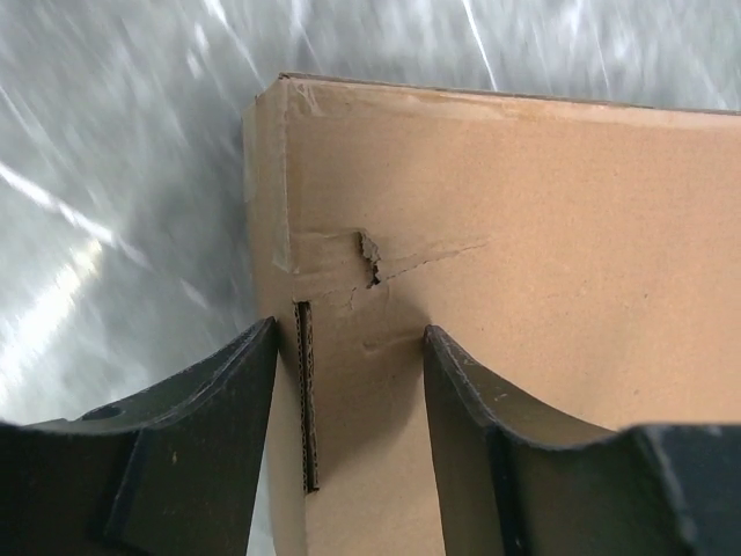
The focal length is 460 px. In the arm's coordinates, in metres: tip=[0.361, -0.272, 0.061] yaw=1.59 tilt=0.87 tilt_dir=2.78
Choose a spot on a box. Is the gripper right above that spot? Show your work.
Box: at (562, 232)
Going straight down, the gripper lands at: (351, 334)
Error right in the picture ~ 0.074 m
Error up in the picture ~ 0.035 m
Picture right, in the arm's axes = (cos(yaw), sin(yaw)) = (cos(1.59), sin(1.59)) = (-0.019, 1.000)
Picture up, in the arm's axes = (-sin(yaw), cos(yaw)) = (-1.000, -0.019)
Move = error right * picture right + error up * picture up = 0.074 * (-0.019, 1.000) + 0.035 * (-1.000, -0.019) = (-0.036, 0.073) m
Target = tip + move = (0.361, -0.272) + (-0.036, 0.073) = (0.325, -0.199) m
Distance to move = sqrt((-0.036)**2 + 0.073**2) = 0.081 m
Lined up (within 0.02 m)? 0.081 >= 0.02, so no
